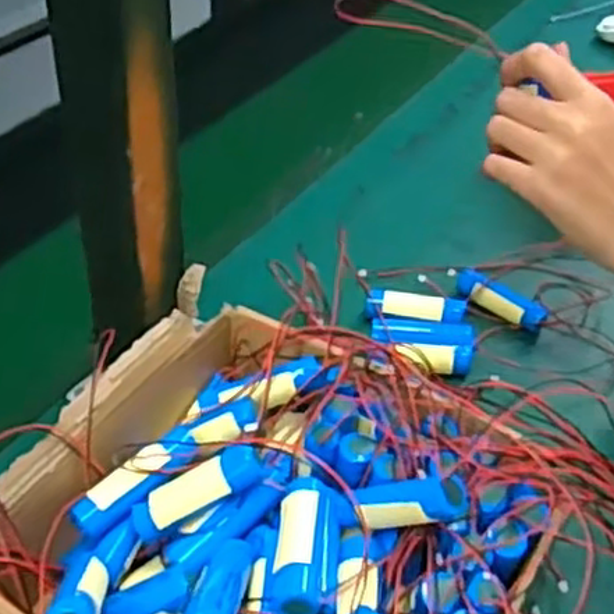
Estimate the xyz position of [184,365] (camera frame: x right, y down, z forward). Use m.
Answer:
(-0.067, 0.032, 0.493)

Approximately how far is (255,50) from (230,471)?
2075mm

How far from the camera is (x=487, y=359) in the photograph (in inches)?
22.72

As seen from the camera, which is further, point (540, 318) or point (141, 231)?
point (540, 318)

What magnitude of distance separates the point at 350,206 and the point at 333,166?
64 mm

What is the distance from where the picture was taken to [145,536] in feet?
1.40

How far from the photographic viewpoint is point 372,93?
879 millimetres

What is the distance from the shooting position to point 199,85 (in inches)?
94.02

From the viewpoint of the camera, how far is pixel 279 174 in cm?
76.1

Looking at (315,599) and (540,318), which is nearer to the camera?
(315,599)

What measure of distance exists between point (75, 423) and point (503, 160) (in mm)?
274

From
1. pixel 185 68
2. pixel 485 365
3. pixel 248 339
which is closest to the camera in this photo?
pixel 248 339

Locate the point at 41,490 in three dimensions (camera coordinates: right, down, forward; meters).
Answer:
(-0.121, 0.084, 0.415)

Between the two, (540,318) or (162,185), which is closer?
(162,185)

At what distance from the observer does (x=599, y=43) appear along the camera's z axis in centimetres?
99.5

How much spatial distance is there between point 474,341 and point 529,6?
616 mm

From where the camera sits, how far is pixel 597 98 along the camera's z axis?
1.599ft

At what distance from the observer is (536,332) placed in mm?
605

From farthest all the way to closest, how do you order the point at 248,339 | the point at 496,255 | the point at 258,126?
the point at 258,126
the point at 496,255
the point at 248,339

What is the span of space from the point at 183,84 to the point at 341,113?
5.339ft

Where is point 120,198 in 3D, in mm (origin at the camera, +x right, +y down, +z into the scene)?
(-97, -57, 465)

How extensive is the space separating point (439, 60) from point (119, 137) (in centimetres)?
56.5

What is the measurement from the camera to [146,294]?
0.50 meters
